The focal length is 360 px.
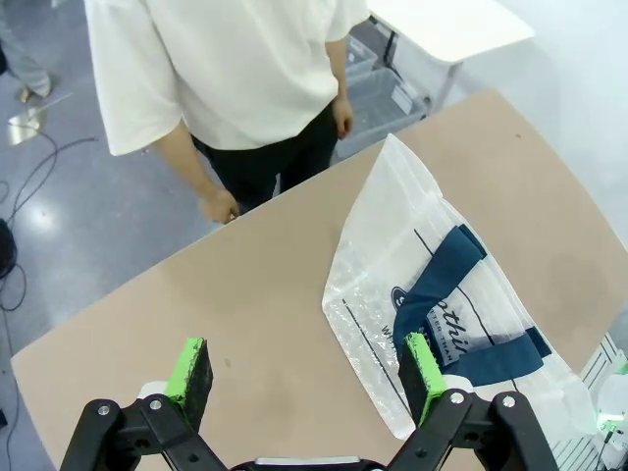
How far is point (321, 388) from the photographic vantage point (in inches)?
18.70

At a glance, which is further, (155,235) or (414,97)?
(414,97)

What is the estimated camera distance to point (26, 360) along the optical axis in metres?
0.445

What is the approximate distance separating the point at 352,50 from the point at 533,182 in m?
1.574

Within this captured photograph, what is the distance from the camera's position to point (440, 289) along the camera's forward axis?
13.50 inches

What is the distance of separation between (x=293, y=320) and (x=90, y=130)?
185.2cm

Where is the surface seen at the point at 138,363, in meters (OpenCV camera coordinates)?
(-0.263, 0.185, 0.469)

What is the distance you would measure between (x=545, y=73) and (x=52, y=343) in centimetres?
180.0

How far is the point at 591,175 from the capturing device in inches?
47.14

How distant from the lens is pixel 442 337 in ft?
1.176

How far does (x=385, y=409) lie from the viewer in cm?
46.6

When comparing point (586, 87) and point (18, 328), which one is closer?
point (586, 87)

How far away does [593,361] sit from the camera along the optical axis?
616 mm

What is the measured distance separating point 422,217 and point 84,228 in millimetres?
1672

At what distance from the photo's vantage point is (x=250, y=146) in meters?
0.633

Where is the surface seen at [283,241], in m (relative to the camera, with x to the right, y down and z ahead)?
(-0.048, 0.002, 0.556)

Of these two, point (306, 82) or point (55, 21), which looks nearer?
point (306, 82)

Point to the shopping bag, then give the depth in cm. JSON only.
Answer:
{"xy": [441, 303], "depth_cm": 34.7}
